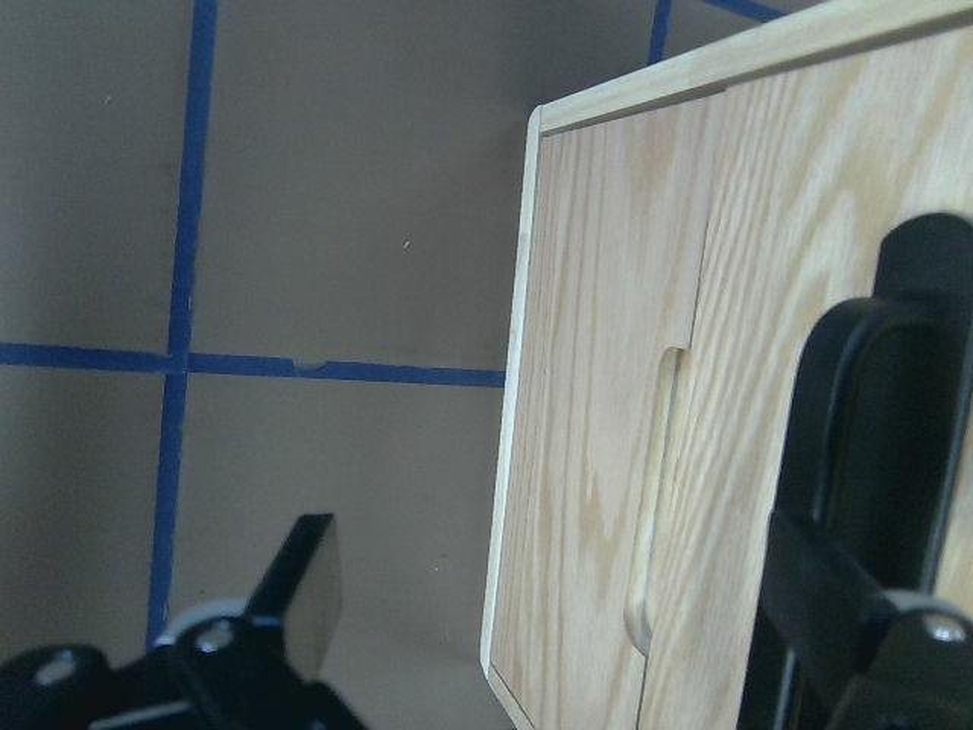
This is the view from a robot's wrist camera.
Prompt: Determine the vertical component, in the gripper camera image, of the handle located at (912,349)'s offset from the gripper's pointing line. I need it in centimeters. Digits only. Count down as positive.
Response: -4.1

Prompt: lateral offset of the handle located at (912,349) from the end effector's fingertips. I need it in centimeters. Digits only. Use signs: + is right.
Response: 8.1

Prompt: How far is the handle located at (912,349) in front of your fingers, counting only the direction they point (centimeters)? Digits only.
Response: 0.9

